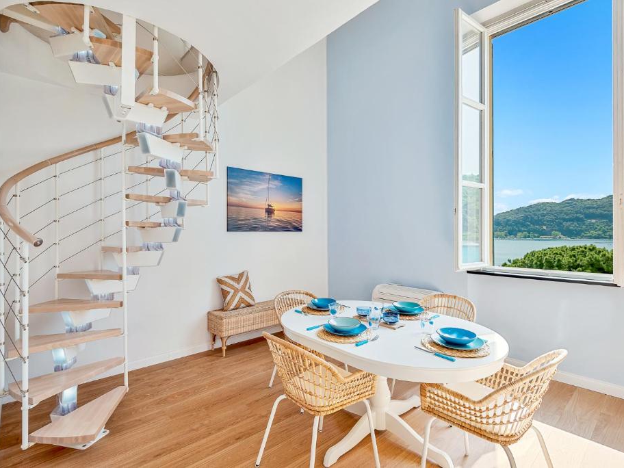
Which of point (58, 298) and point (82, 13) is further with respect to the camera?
point (58, 298)

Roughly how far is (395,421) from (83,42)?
3.02 metres

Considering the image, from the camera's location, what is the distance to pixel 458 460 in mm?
1938

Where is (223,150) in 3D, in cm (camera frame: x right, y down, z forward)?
(-99, -93, 381)

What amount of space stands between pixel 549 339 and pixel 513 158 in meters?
1.75

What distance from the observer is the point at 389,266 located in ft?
13.6

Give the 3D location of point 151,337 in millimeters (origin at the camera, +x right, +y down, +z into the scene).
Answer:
(-1579, 1019, 3351)

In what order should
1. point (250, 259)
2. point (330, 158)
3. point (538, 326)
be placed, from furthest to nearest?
point (330, 158) → point (250, 259) → point (538, 326)

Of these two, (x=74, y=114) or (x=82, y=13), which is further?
(x=74, y=114)

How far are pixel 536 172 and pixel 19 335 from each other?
460cm

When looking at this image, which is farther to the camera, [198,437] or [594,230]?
[594,230]

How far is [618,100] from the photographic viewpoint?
2.34 metres

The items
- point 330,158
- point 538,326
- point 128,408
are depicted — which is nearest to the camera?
point 128,408

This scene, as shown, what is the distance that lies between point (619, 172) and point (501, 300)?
1.43 metres

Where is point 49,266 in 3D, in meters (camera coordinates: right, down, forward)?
(-2.15, 0.27, 2.79)

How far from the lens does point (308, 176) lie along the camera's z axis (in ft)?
15.4

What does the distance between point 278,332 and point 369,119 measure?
2.95 metres

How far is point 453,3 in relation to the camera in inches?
136

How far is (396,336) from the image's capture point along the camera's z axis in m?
1.90

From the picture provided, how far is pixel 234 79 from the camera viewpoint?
2.90 metres

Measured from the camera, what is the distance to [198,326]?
3.67 m

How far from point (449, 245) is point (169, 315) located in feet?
9.75

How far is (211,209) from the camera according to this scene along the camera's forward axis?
3733 millimetres
